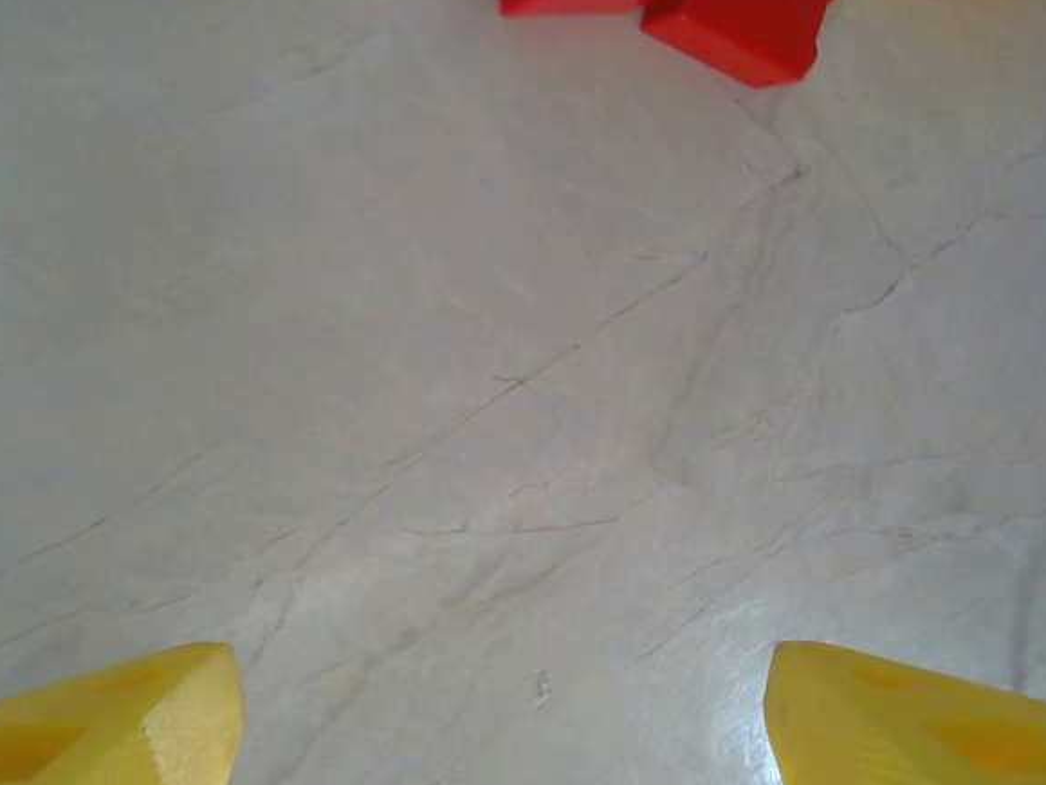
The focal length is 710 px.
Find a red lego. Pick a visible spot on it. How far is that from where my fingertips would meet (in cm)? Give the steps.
Where the fingertips would meet: pixel (504, 680), depth ≈ 9.3 cm
Red lego: pixel (751, 26), depth ≈ 15.5 cm
Ahead = object depth − fingertip depth = 15.5 − 9.3 = 6.2 cm
Right of the fingertips ≈ 5.5 cm
Down from the fingertips ≈ -12.0 cm
Distance = √(ahead² + right² + down²) = √(6.2² + 5.5² + (-12.0)²) = 14.6 cm
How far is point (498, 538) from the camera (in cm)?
18.2
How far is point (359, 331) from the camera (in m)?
0.15
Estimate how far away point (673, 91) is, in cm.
16.9
